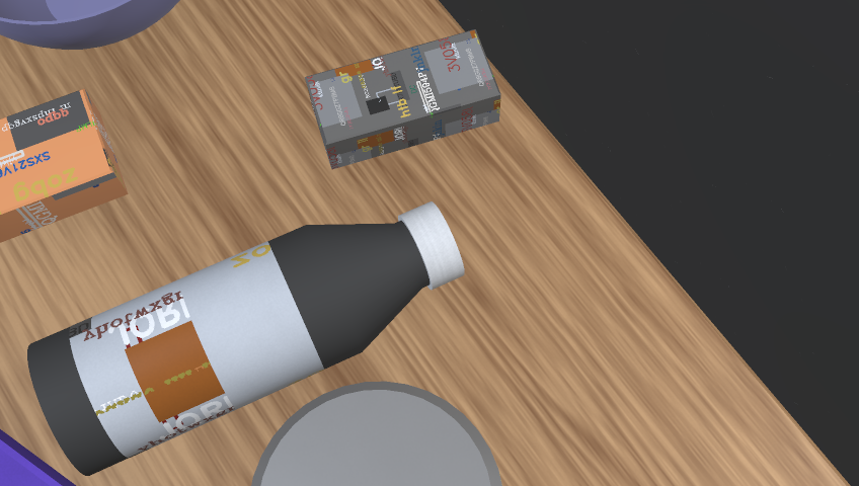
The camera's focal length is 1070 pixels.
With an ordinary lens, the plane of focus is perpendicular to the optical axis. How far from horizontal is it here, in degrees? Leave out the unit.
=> 22
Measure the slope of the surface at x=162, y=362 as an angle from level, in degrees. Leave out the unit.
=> 21
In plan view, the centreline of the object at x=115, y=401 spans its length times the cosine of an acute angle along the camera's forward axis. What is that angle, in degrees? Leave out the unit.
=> 69
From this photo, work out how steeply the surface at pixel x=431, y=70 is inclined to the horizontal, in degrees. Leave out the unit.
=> 0
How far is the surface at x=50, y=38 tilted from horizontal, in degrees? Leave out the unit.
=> 78
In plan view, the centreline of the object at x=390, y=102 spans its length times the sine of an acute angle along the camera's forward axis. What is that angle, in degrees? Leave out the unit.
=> 17
